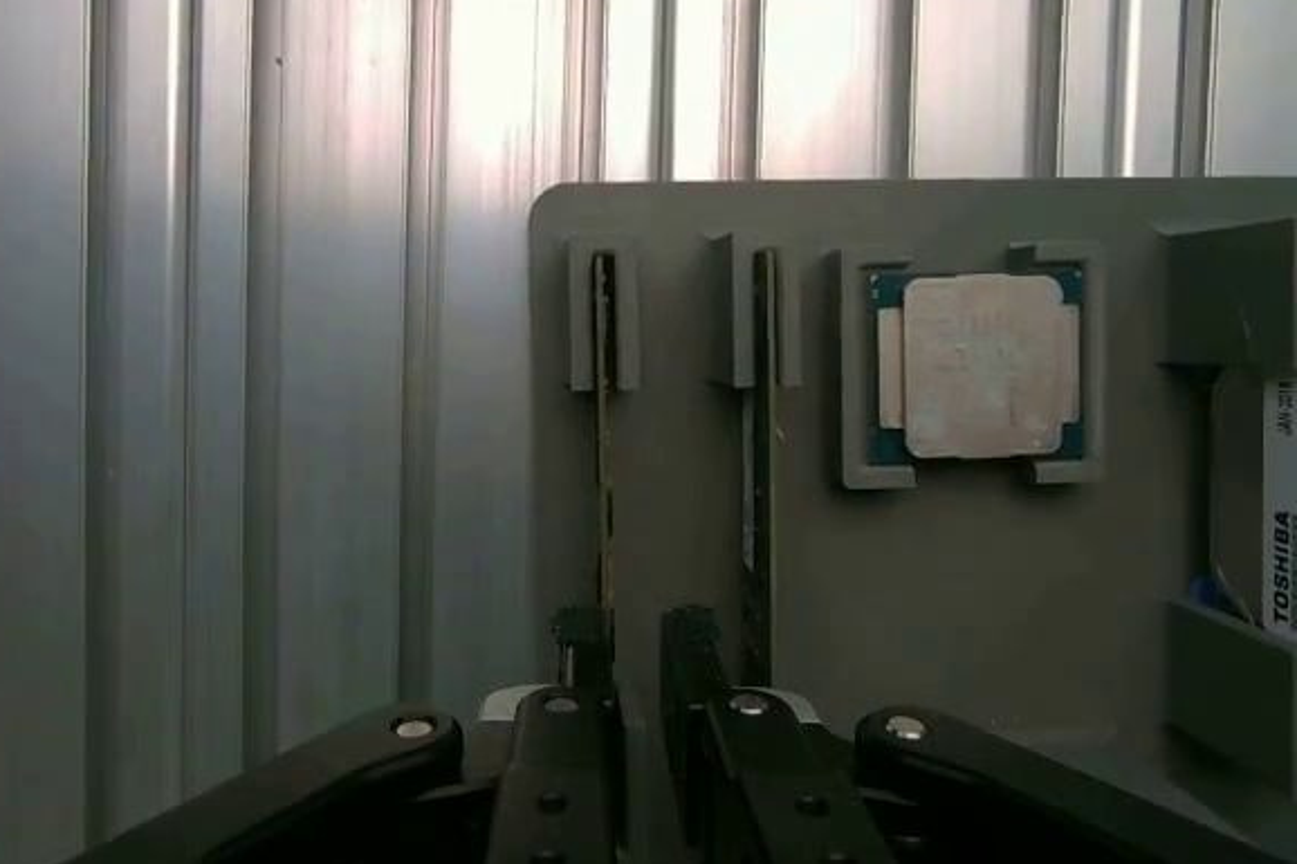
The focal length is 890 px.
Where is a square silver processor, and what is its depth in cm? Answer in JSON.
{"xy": [979, 348], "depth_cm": 20.7}
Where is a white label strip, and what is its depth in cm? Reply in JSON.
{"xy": [1280, 445], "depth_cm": 19.5}
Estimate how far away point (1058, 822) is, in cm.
8.1
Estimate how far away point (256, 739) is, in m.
0.22
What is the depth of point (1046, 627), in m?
0.22
